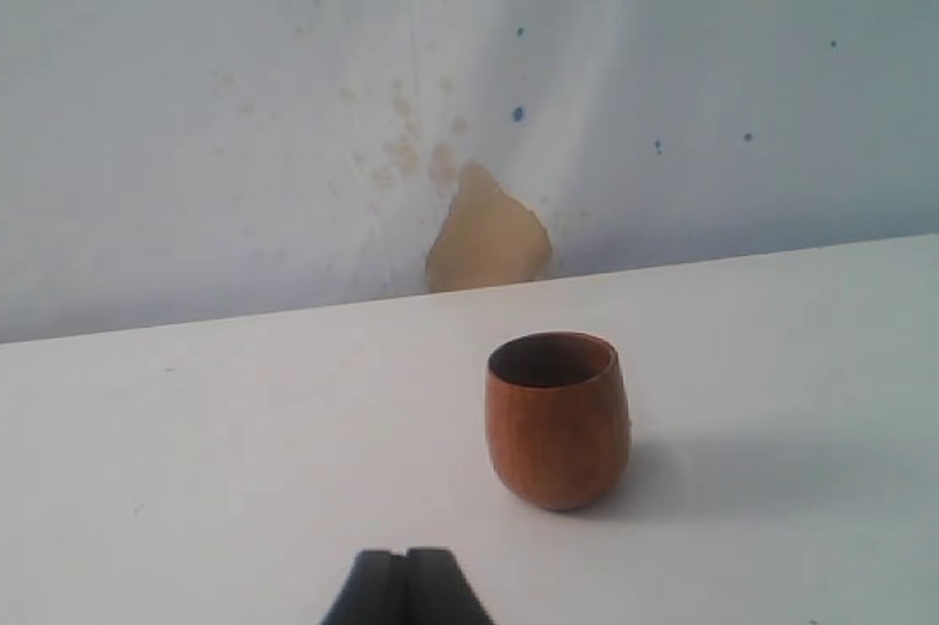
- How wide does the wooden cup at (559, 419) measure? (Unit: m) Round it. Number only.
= 0.07
